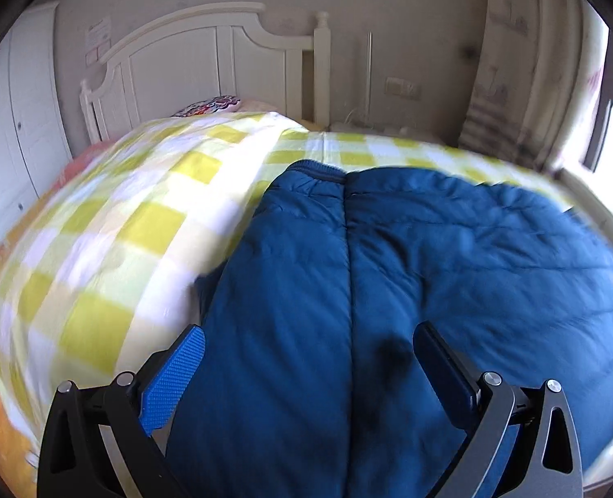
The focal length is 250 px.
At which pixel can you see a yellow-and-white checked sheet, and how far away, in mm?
[115, 248], 185 mm

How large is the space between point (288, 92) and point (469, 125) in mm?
808

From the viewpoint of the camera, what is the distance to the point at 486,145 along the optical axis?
0.76 m

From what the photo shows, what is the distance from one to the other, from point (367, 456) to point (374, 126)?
47.05 inches

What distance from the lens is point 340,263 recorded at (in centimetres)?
15.6

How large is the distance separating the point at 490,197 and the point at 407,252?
146 millimetres

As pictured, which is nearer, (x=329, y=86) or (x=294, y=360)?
(x=294, y=360)

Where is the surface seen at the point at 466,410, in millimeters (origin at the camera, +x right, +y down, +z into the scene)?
(55, 55, 60)

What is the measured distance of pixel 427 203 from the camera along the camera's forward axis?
19.9 centimetres

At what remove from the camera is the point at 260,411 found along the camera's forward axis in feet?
0.31

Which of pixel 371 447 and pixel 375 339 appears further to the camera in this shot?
pixel 375 339

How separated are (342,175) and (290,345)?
0.19 m

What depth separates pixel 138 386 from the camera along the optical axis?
61 mm

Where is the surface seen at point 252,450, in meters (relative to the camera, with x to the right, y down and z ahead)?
(-0.024, 0.087, 0.081)

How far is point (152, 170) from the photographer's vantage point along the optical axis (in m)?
0.26

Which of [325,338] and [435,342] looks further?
[325,338]

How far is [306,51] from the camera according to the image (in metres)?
0.85

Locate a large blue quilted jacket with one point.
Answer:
(389, 272)

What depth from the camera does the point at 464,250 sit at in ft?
0.51
